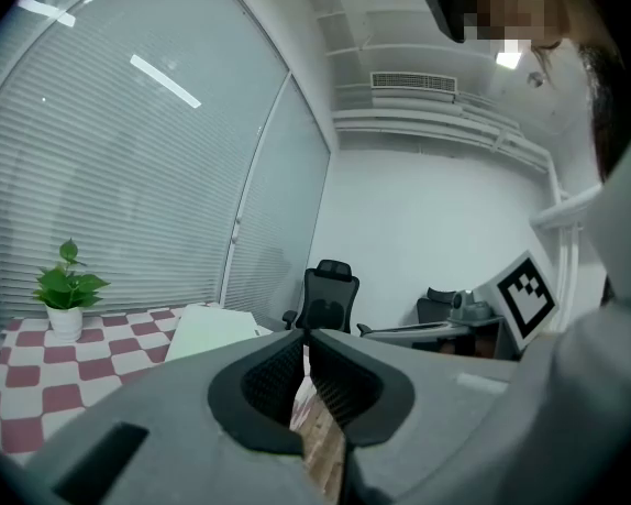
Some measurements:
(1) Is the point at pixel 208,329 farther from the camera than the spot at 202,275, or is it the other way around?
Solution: That would be the spot at 202,275.
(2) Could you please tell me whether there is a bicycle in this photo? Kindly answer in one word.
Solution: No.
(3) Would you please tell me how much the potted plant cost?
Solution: I'm sorry, but the photo doesn't show what the plant cost, so I can't tell.
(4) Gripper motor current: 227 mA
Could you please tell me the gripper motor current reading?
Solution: It is 227 mA.
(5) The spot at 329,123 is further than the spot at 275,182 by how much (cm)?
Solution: Just about 60.7 cm.
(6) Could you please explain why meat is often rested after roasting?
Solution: Resting lets the juices settle back through the meat, so less is lost when it is carved.
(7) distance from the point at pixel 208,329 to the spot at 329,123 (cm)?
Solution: Approximately 221.2 cm.
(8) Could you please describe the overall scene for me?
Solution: This is a wide-angle view of an indoor room with white walls, exposed white pipes near the ceiling and large glass panels with horizontal blinds. A leafy potted plant stands on a checkered surface at the left, and there is a black office chair further back. Dark gripper jaws are in the foreground, and a black-and-white patterned marker is on the right.
